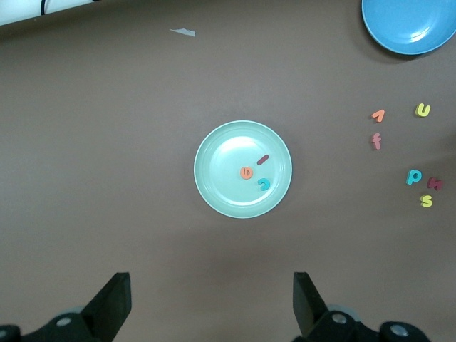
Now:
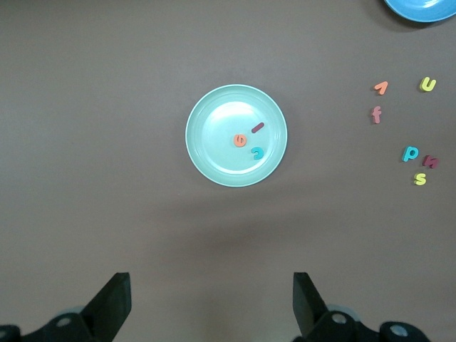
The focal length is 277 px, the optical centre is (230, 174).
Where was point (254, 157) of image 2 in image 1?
[261, 188]
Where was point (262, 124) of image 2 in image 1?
[267, 156]
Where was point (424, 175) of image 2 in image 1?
[430, 197]
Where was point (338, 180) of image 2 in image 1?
[345, 206]
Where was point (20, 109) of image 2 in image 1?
[37, 154]
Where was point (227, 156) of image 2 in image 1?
[235, 188]
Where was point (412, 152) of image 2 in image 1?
[415, 175]
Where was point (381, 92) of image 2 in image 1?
[379, 120]
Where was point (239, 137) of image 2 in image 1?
[246, 169]
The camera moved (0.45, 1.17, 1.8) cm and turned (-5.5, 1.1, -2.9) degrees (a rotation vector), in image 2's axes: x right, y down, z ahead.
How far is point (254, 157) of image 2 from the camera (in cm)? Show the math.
Match in image 1: (261, 188)
Lens distortion: small
With the camera's turn undone = (261, 188) rotated by (5.5, -1.1, 2.9) degrees = (256, 163)
Disparity in y = 163 - 157 = 6 px, too small to triangulate
Depth by eye ≈ 55.6 cm
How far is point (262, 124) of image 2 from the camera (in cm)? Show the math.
Match in image 1: (267, 156)
Lens distortion: small
With the camera's turn undone = (267, 156) rotated by (5.5, -1.1, 2.9) degrees = (264, 131)
Disparity in y = 131 - 124 = 7 px, too small to triangulate
Depth by eye ≈ 54.6 cm
